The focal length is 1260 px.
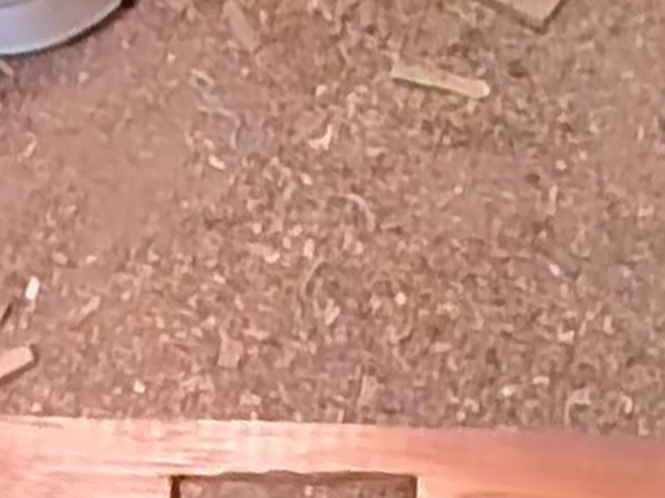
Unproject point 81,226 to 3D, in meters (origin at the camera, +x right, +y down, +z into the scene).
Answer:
(-0.145, -0.013, 0.746)

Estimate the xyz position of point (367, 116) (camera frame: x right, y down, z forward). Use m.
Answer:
(0.021, -0.080, 0.758)

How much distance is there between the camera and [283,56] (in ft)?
2.576

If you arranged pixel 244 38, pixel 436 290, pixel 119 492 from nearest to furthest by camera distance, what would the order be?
pixel 119 492, pixel 436 290, pixel 244 38

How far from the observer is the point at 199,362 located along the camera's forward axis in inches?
27.40

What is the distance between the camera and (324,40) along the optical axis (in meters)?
0.787

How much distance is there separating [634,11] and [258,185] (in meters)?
0.251

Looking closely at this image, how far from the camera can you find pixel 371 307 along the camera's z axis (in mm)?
695

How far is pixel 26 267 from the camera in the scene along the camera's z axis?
736 millimetres

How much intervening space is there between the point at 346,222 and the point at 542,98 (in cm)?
14.1

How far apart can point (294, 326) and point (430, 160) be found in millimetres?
131

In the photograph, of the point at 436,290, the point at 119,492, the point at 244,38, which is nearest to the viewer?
the point at 119,492

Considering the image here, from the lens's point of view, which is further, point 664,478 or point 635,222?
point 635,222

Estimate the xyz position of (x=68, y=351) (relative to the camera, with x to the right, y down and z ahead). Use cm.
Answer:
(-14.5, 5.7, 70.8)

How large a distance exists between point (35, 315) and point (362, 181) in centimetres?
20.0

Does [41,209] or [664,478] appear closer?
[664,478]

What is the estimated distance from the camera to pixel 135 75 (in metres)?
0.792

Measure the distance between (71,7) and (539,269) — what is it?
325 millimetres

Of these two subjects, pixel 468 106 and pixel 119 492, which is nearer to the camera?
pixel 119 492

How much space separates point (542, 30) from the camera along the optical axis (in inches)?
30.29

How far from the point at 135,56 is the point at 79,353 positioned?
0.201m

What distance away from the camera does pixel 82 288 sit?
72.6 cm

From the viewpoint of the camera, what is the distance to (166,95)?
0.783 metres
